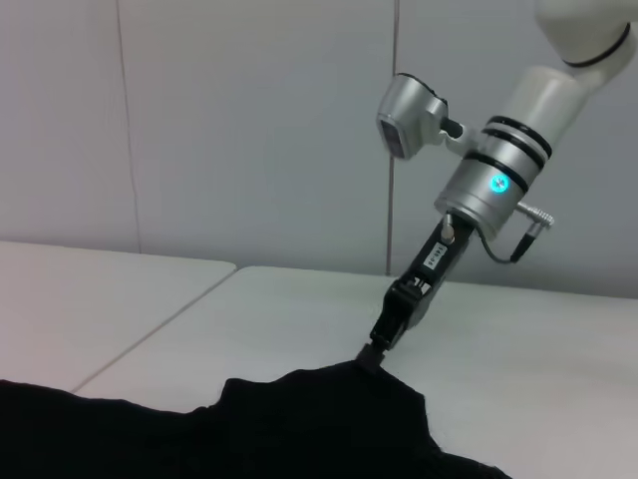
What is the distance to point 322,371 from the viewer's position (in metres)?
0.526

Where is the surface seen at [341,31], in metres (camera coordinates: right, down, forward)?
(0.036, -0.263, 0.759)

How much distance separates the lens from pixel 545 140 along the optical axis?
47.7cm

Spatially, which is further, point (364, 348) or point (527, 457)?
point (364, 348)

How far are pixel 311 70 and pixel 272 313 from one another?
1.050ft

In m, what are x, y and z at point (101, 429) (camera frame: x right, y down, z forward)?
(-0.157, 0.139, 0.455)

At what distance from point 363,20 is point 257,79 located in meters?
0.155

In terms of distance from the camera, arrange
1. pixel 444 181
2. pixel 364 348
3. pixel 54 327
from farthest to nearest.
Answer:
pixel 444 181 → pixel 54 327 → pixel 364 348

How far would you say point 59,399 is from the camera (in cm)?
49.4

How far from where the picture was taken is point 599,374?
0.543m

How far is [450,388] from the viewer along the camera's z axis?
0.520 meters

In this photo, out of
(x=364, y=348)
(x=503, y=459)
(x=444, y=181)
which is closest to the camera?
(x=503, y=459)

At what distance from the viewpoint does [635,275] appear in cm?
74.5

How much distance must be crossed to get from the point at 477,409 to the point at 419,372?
71 mm

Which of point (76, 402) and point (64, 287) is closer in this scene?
point (76, 402)

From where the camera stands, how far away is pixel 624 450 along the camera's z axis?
1.426ft

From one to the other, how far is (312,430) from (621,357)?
0.317m

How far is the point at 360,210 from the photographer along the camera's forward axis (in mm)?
813

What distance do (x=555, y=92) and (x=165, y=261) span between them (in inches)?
22.38

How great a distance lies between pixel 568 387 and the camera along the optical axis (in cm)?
52.2

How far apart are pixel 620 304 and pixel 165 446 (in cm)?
53.1

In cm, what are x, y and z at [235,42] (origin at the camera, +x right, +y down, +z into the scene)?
(-9.9, -26.1, 79.4)
